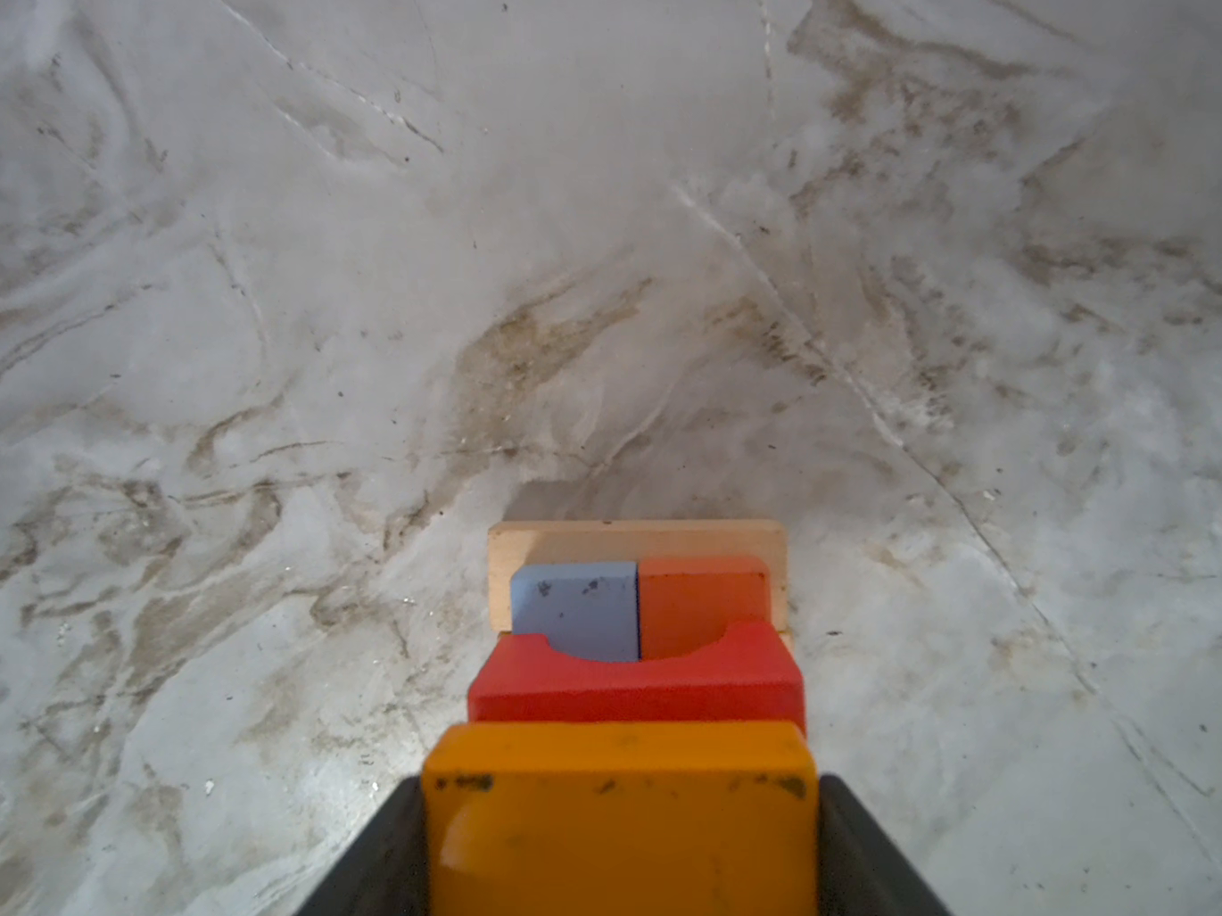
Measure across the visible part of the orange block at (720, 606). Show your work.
Real size: about 2.9 cm
Edges: (640, 610), (771, 604)
Size in the image = sqrt((771 - 640)^2 + (610 - 604)^2) = 131 px
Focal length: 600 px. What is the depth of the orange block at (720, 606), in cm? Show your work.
Distance from the camera = focal length * real size / size in the image = 600 * 2.9 / 131 = 13.3 cm
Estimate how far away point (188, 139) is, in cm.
16.3
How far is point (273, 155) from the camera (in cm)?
16.2
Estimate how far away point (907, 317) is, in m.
0.16
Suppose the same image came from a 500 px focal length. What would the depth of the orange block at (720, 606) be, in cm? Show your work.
Distance from the camera = focal length * real size / size in the image = 500 * 2.9 / 131 = 11.1 cm
